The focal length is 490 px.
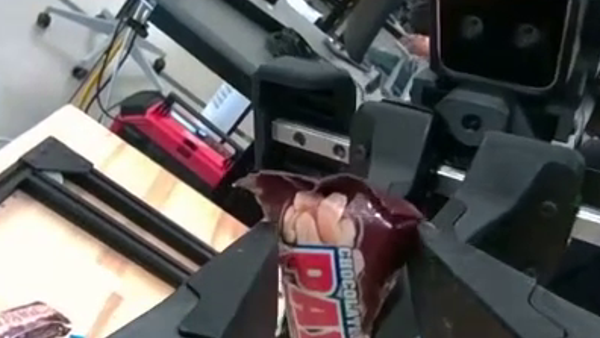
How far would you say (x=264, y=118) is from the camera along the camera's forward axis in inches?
8.36

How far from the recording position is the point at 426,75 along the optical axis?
0.183 meters

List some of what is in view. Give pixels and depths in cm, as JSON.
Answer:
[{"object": "dark brown wrapped candy", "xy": [332, 290], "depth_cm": 10.0}]

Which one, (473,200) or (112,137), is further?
(112,137)

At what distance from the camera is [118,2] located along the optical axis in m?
3.051

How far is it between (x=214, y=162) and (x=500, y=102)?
1.494 meters

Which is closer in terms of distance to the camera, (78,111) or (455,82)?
(455,82)

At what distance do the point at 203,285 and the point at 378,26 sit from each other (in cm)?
76.5

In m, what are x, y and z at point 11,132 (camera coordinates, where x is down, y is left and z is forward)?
(-0.129, 1.016, 1.713)

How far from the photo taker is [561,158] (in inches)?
5.46

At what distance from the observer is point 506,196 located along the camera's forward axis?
140 millimetres

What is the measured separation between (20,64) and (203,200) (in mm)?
1733

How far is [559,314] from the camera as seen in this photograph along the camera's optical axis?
66 millimetres

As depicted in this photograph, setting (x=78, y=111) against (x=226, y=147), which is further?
(x=226, y=147)

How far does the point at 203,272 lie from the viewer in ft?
0.259

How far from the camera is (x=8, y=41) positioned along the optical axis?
2.074 m

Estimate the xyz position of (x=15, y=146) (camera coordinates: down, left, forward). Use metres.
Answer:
(-0.025, 0.314, 0.539)

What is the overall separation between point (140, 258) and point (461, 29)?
0.467 metres
